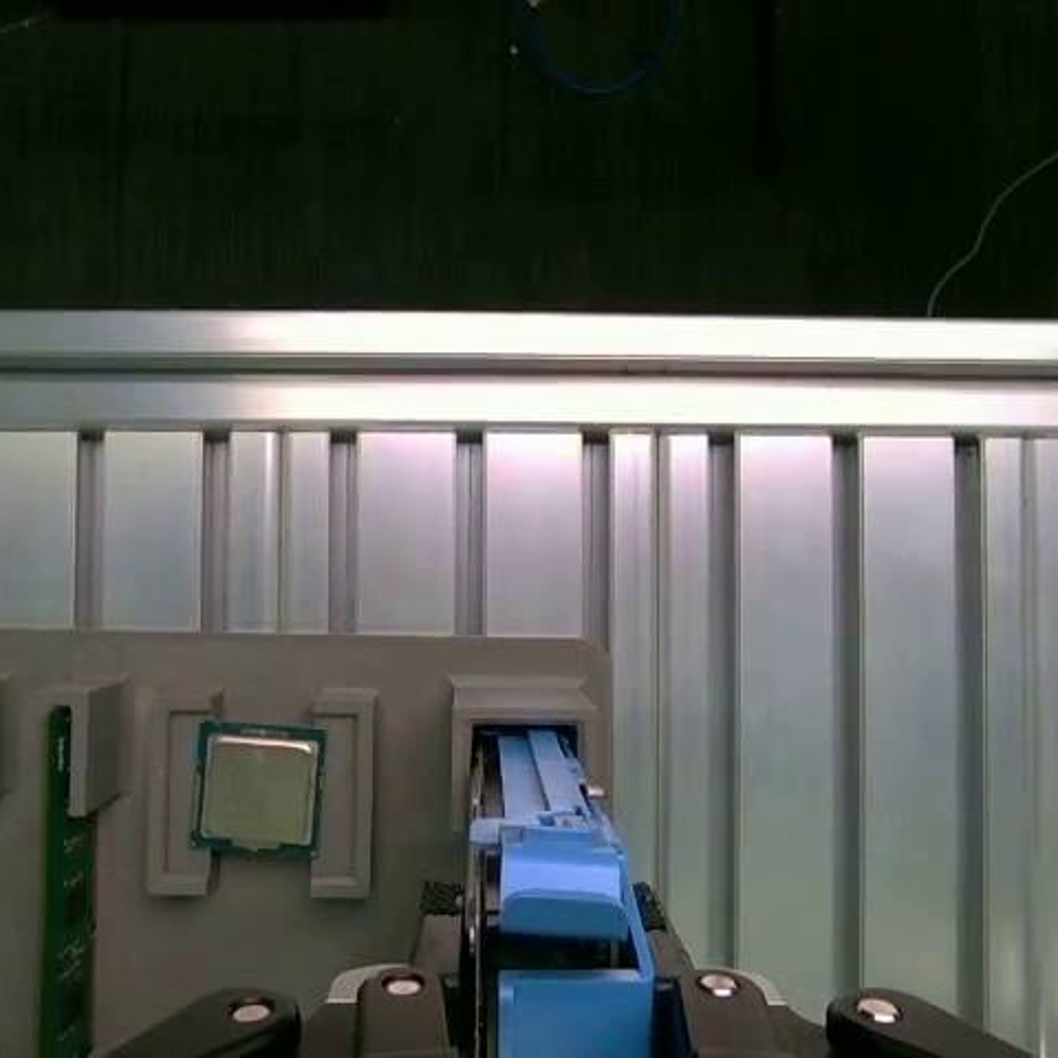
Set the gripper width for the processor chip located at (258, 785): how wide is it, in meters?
approximately 0.036 metres
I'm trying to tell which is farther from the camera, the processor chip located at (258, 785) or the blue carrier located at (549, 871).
the processor chip
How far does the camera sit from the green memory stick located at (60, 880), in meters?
approximately 0.242 metres
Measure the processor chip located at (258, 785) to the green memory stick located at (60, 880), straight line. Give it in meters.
approximately 0.060 metres
